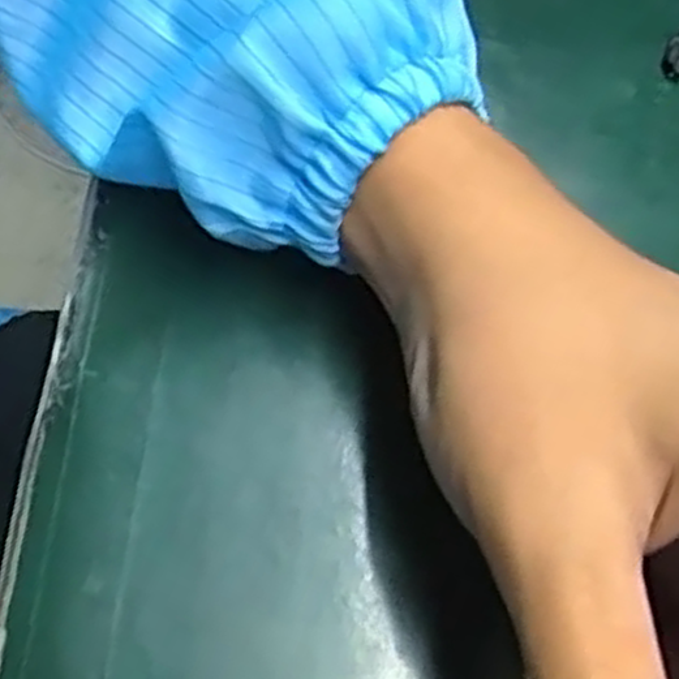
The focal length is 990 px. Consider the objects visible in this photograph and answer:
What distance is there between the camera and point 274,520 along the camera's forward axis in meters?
0.221

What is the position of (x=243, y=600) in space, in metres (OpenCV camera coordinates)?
(-0.020, 0.055, 0.214)

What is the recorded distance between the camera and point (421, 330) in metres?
0.188

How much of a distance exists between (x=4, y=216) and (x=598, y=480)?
1.013 metres

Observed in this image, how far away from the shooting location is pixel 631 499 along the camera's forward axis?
15.6 centimetres

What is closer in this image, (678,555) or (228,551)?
(678,555)

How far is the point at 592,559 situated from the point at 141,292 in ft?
0.444

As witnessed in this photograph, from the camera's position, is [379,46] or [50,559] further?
[50,559]

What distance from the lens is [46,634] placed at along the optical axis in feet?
0.687

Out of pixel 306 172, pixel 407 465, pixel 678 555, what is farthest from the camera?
pixel 407 465

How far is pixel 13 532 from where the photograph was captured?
0.218m

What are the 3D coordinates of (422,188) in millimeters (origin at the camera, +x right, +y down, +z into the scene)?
(16, -29, 191)

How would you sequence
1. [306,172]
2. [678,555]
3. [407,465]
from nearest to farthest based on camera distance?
[678,555], [306,172], [407,465]

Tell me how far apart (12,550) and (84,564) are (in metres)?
0.016

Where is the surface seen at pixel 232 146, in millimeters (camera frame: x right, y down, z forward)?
(-23, -41, 209)

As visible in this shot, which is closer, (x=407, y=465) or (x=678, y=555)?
(x=678, y=555)

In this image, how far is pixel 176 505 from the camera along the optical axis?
0.719ft

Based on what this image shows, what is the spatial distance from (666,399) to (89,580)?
125 millimetres

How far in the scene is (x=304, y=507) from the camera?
0.733 ft

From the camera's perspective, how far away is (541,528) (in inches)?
6.15

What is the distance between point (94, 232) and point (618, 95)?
152mm

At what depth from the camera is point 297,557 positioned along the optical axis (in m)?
0.219
